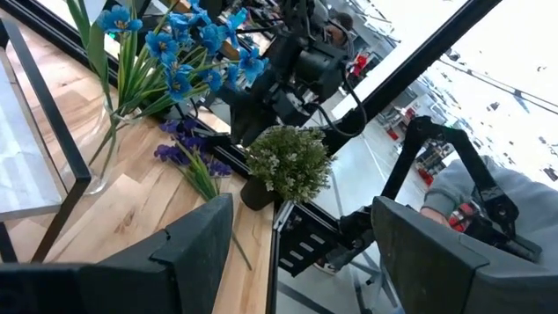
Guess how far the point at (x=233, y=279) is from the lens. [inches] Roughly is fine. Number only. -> 19
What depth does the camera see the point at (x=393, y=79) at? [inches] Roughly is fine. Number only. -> 23
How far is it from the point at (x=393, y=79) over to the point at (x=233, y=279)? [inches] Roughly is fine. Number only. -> 19
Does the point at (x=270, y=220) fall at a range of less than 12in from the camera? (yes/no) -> no
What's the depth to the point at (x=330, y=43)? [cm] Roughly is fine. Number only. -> 45
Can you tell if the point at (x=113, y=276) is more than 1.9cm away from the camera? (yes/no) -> yes
